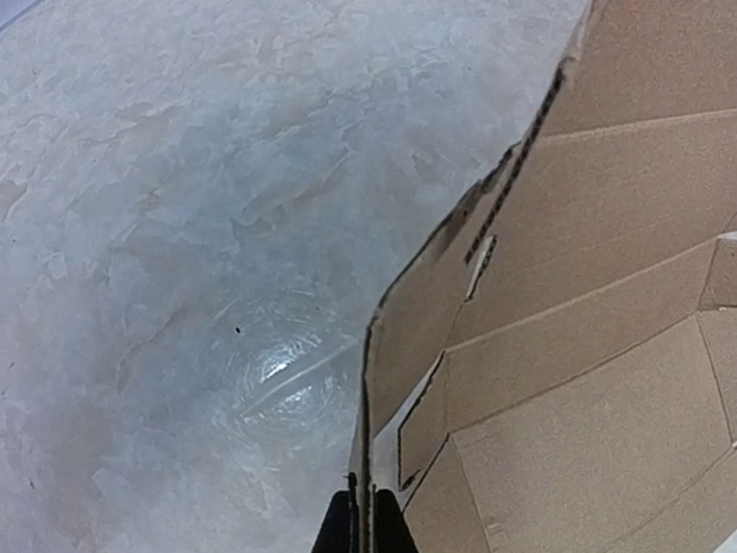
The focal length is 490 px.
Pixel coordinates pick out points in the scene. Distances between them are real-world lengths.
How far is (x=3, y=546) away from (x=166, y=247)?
0.715 feet

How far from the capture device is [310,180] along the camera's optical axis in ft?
0.905

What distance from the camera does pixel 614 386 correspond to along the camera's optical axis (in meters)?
0.234

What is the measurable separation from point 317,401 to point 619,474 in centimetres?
16.3

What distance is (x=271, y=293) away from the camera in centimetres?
25.7

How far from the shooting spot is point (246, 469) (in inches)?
9.10

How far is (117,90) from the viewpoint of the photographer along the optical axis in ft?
0.972

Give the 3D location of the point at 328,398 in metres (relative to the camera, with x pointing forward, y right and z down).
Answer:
(0.242, -0.020, 0.061)

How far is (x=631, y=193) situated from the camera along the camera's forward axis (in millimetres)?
146

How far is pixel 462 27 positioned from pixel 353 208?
0.529ft

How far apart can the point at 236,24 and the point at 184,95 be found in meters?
0.069

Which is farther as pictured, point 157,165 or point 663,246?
point 157,165

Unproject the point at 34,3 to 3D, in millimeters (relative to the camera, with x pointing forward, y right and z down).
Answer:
(330, -306, -250)

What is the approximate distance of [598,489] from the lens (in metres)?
0.219

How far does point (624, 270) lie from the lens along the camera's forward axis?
0.627 feet

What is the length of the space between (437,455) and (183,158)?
221 millimetres

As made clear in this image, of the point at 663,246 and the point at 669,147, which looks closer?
the point at 669,147

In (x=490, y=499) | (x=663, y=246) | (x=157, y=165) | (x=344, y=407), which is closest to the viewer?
(x=663, y=246)

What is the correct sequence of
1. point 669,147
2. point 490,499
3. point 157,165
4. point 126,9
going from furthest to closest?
1. point 126,9
2. point 157,165
3. point 490,499
4. point 669,147

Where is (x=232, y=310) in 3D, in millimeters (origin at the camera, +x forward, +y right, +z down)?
(254, -72, 18)

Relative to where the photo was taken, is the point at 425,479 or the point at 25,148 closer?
the point at 425,479

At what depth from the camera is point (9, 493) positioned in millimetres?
220

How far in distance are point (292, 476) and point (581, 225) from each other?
0.582 feet
